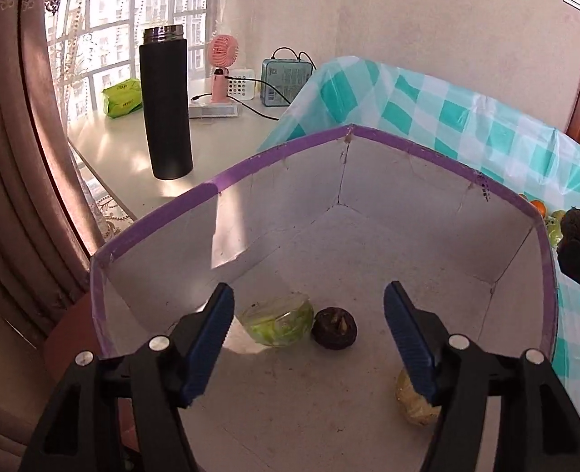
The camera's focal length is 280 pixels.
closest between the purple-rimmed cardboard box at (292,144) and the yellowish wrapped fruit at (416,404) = yellowish wrapped fruit
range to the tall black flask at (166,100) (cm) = 30.9
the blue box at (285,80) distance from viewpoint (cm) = 62.9
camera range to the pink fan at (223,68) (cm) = 60.6
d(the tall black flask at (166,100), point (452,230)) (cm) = 39.4
